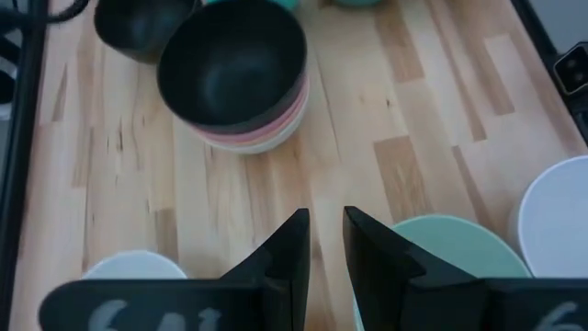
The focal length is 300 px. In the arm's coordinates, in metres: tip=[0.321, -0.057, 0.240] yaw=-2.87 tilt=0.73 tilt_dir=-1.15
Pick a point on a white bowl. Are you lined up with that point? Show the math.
White bowl: at (548, 221)
Spot straight below the gripper: (336, 263)
Gap right in the image ≈ 0.205 m
Gap up in the image ≈ 0.032 m
Image right, in the arm's axes = (cos(yaw), sin(yaw)) = (cos(-2.87), sin(-2.87)) = (-0.963, -0.268)
Image up, in the arm's axes = (-sin(yaw), cos(yaw)) = (0.268, -0.963)
Move = gap right · image right + gap up · image up = 0.205 · (-0.963, -0.268) + 0.032 · (0.268, -0.963) = (-0.189, -0.086) m
Target = tip + move = (0.321, -0.057) + (-0.189, -0.086) = (0.132, -0.143) m
Distance to move = √((-0.189)² + (-0.086)²) = 0.208 m
Lined up (within 0.02 m)? 0.208 ≥ 0.02, so no
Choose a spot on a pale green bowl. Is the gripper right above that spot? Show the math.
Pale green bowl: at (446, 234)
Spot straight below the gripper: (336, 263)
Gap right in the image ≈ 0.103 m
Gap up in the image ≈ 0.019 m
Image right, in the arm's axes = (cos(yaw), sin(yaw)) = (cos(-2.87), sin(-2.87)) = (-0.963, -0.268)
Image up, in the arm's axes = (-sin(yaw), cos(yaw)) = (0.268, -0.963)
Move = gap right · image right + gap up · image up = 0.103 · (-0.963, -0.268) + 0.019 · (0.268, -0.963) = (-0.094, -0.046) m
Target = tip + move = (0.321, -0.057) + (-0.094, -0.046) = (0.227, -0.103) m
Distance to move = √((-0.094)² + (-0.046)²) = 0.105 m
Lined up (within 0.02 m)? 0.105 ≥ 0.02, so no
